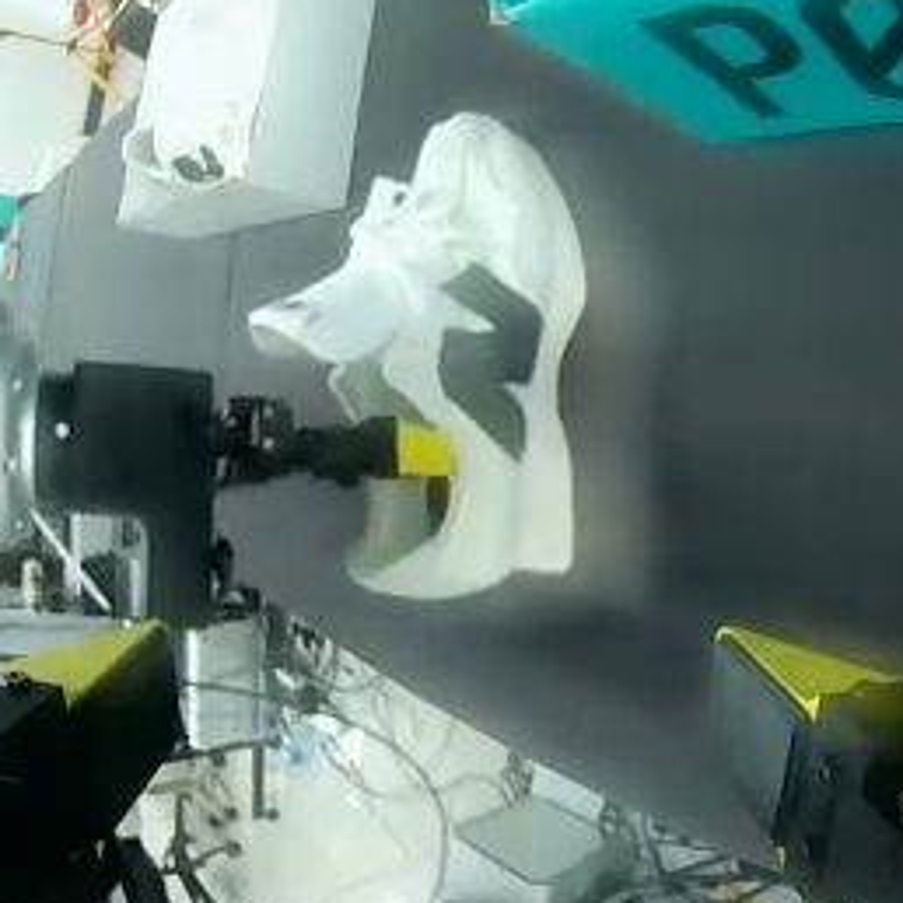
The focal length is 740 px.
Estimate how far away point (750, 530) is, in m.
0.332
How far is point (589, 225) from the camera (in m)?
0.419
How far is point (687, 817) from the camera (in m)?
0.336
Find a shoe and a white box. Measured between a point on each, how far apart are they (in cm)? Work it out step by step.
Shoe: at (449, 313), depth: about 39.2 cm
White box: at (292, 127), depth: about 57.2 cm
Offset in the image plane: about 21.2 cm
Depth offset = 57.2 - 39.2 = 18.0 cm
Straight-line distance = sqrt(offset in the image plane^2 + depth offset^2) = sqrt(21.2^2 + 18.0^2) = 27.8 cm
